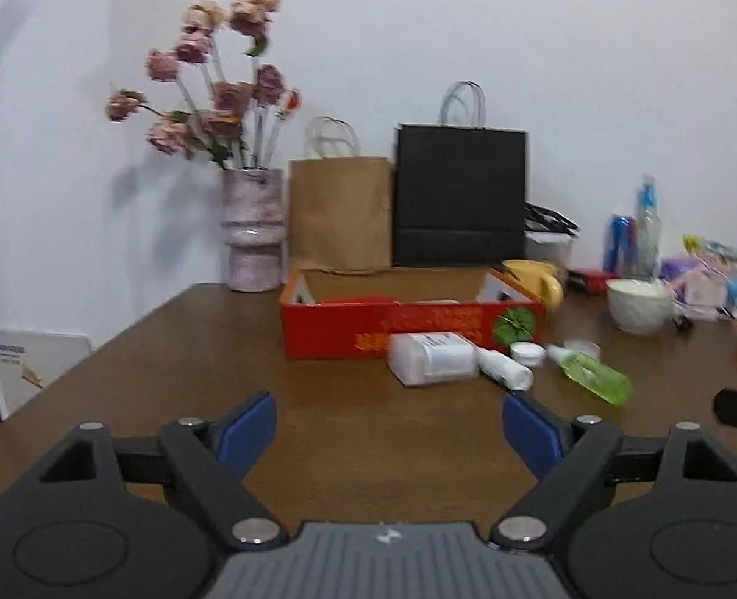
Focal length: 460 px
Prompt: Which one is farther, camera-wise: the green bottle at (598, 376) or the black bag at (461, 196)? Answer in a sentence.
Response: Of the green bottle at (598, 376) and the black bag at (461, 196), the camera is farther from the black bag.

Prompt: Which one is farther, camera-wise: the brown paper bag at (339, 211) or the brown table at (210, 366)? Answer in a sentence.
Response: Of the brown paper bag at (339, 211) and the brown table at (210, 366), the camera is farther from the brown paper bag.

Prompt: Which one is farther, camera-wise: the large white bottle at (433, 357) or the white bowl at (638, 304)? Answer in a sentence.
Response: Of the large white bottle at (433, 357) and the white bowl at (638, 304), the camera is farther from the white bowl.

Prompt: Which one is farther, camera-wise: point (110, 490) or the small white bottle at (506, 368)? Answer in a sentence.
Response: Of point (110, 490) and the small white bottle at (506, 368), the camera is farther from the small white bottle at (506, 368).

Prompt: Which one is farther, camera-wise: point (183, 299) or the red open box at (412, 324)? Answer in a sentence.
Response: Of point (183, 299) and the red open box at (412, 324), the camera is farther from point (183, 299).

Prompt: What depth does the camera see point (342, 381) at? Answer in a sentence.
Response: The estimated depth of point (342, 381) from the camera is 49.4 cm.

